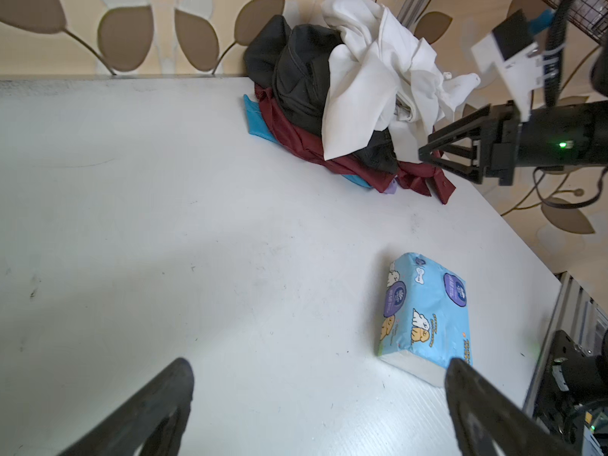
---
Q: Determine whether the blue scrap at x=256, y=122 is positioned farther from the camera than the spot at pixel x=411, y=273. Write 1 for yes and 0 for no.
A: 1
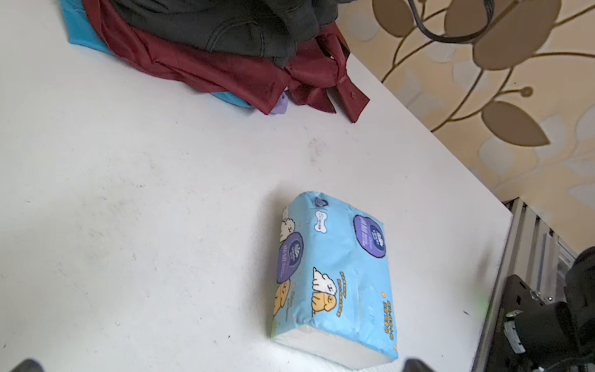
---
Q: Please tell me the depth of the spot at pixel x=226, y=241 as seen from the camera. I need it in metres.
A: Its depth is about 0.356 metres.
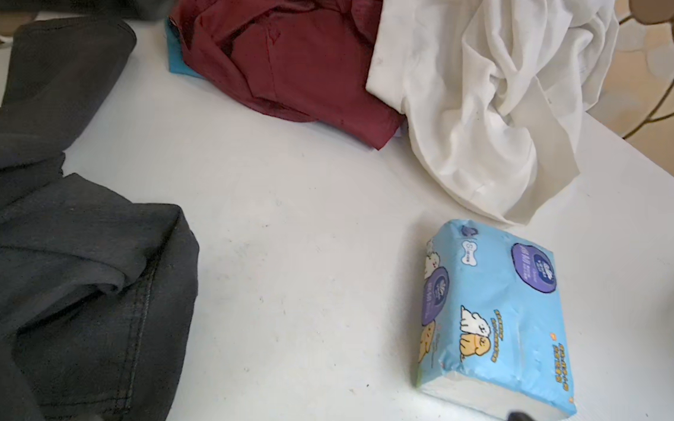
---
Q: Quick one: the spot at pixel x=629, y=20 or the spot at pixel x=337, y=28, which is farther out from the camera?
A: The spot at pixel x=629, y=20 is more distant.
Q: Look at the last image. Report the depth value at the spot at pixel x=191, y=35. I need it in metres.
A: Roughly 0.486 metres from the viewpoint.
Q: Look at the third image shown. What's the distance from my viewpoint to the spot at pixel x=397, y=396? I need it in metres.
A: 0.320 metres, roughly.
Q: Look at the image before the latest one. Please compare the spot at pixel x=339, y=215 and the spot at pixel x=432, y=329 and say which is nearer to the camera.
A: That would be the spot at pixel x=339, y=215.
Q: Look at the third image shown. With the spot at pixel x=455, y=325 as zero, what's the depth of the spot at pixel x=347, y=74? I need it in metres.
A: That's about 0.193 metres.
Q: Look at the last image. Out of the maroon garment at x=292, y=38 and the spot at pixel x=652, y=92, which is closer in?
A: That would be the maroon garment at x=292, y=38.
